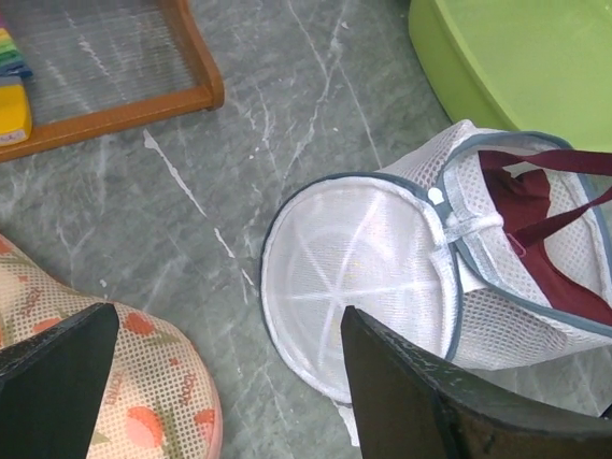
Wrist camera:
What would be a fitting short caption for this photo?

Gripper above an open mesh laundry bag

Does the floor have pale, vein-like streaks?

Yes, pale streaks run across the grey floor.

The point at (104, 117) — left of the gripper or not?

yes

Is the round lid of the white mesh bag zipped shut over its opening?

No, the lid is flipped open to one side.

